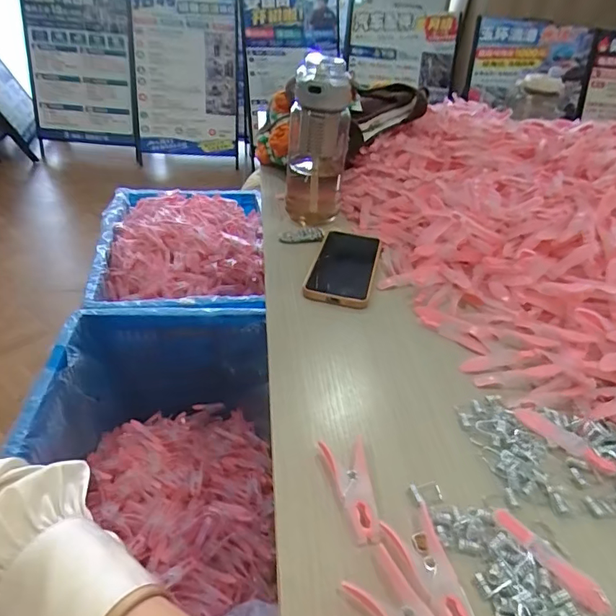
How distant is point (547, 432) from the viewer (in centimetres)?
38.6

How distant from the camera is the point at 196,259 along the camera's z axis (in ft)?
3.909

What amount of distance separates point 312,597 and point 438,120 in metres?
0.741

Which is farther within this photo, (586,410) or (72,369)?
(72,369)

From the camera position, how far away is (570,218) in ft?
1.859

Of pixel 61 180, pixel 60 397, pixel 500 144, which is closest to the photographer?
pixel 500 144

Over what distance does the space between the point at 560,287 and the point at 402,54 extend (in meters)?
2.515

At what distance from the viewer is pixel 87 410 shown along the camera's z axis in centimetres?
92.0

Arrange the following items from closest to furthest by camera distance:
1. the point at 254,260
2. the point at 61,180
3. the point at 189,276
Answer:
the point at 189,276 → the point at 254,260 → the point at 61,180

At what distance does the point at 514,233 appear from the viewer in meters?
0.589

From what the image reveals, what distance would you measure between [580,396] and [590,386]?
0.013 meters

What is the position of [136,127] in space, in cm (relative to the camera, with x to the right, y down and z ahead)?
(-91.6, -96.6, 251.2)

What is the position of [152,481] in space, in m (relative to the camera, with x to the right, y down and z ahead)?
(-0.280, 0.313, 0.847)

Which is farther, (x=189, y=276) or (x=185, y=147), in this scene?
(x=185, y=147)

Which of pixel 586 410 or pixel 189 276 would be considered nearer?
pixel 586 410

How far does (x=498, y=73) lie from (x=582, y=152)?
2.071 metres

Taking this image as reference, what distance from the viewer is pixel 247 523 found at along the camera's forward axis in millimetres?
816

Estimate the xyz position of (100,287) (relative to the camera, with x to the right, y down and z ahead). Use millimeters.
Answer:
(-492, -49, 1114)

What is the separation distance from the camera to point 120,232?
4.192 feet

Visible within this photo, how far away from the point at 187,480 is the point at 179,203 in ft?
2.690

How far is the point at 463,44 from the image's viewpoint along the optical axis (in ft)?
7.970

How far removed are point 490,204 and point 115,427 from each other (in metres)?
0.882

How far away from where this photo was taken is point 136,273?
1.163 metres
